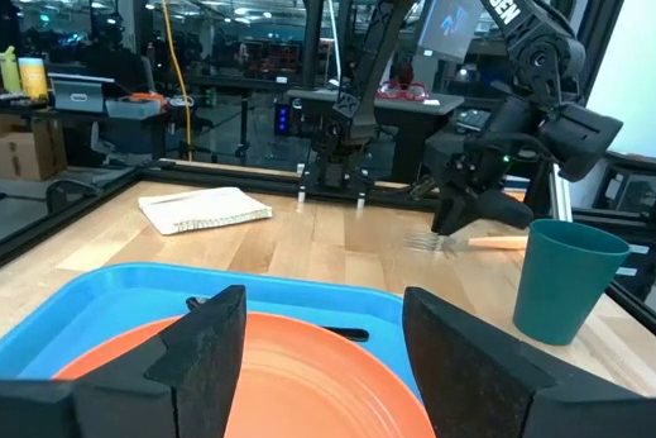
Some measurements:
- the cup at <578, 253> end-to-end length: 12.6 centimeters.
